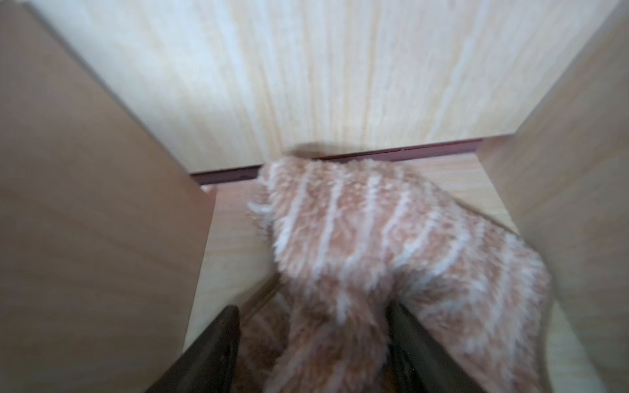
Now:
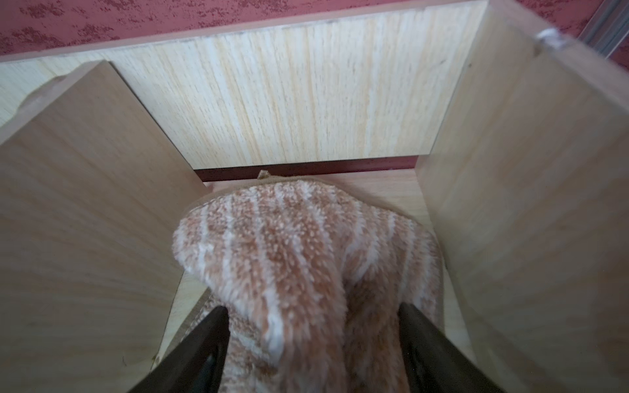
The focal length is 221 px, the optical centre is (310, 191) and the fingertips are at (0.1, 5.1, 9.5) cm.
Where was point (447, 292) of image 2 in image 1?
[554, 326]
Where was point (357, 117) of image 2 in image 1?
[432, 86]
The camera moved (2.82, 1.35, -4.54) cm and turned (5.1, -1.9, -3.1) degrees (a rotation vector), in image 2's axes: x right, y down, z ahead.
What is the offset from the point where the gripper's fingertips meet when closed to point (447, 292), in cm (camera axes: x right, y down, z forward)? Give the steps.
Same point in image 1: (554, 326)
Lens distortion: small
Corrected for the turn = (554, 326) rotated by (-5.1, 1.9, 3.1) degrees = (579, 376)
Shift in x = 579 - 447 = 132 px
Pixels from centre = 579 - 310 = 269 px
Depth = (focal length * move right - pixels from centre * move ahead) / shift = (221 * 2.82 - 269 * (-4.54)) / 132 = (623.22 - (-1221.26)) / 132 = 1844.48 / 132 = 14.0 cm
Right of the camera ~ 8.7 cm
Down from the camera ~ 6.0 cm
Offset = (right, down, depth) - fingertips = (8.7, 6.0, 14.0) - (0.1, 5.1, 9.5) = (8.6, 0.9, 4.5) cm
Between the fingers? no
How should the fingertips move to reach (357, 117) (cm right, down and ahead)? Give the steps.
Same point in image 1: (432, 86)
Lens distortion: small
Corrected for the turn = (432, 86) rotated by (-5.1, 1.9, 3.1) degrees = (442, 114)
Shift in x = 442 - 357 = 85 px
Pixels from centre = 442 - 310 = 132 px
Depth = (focal length * move right - pixels from centre * move ahead) / shift = (221 * 2.82 - 132 * (-4.54)) / 85 = (623.22 - (-599.28)) / 85 = 1222.5 / 85 = 14.4 cm
Right of the camera ~ 3.0 cm
Down from the camera ~ -4.5 cm
Offset = (right, down, depth) - fingertips = (3.0, -4.5, 14.4) - (0.1, 5.1, 9.5) = (2.9, -9.6, 4.9) cm
Between the fingers? no
